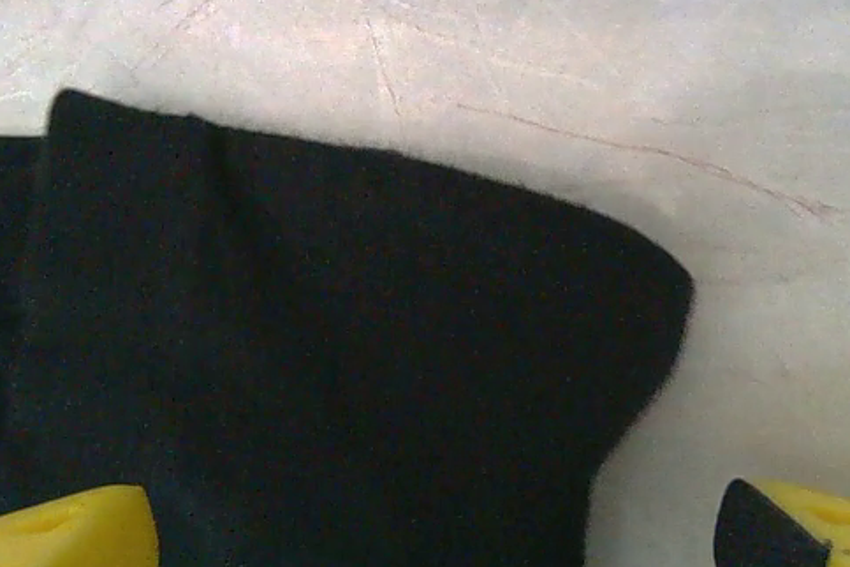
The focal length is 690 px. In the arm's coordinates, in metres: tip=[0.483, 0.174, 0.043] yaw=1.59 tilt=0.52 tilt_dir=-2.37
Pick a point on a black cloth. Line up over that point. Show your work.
Black cloth: pixel (365, 367)
Spot straight below the gripper: (468, 480)
Gap right in the image: about -0.018 m
Gap up in the image: about 0.016 m
Image right, in the arm's axes = (cos(yaw), sin(yaw)) = (cos(1.59), sin(1.59)) = (-0.019, 1.000)
Image up, in the arm's axes = (-sin(yaw), cos(yaw)) = (-1.000, -0.019)
Move = gap right * image right + gap up * image up = -0.018 * (-0.019, 1.000) + 0.016 * (-1.000, -0.019) = (-0.016, -0.018) m
New position = tip + move = (0.483, 0.174) + (-0.016, -0.018) = (0.467, 0.156) m
Distance to move = sqrt((-0.016)^2 + (-0.018)^2) = 0.024 m
Lined up before the move (within 0.02 m)? 0.024 >= 0.02, so no
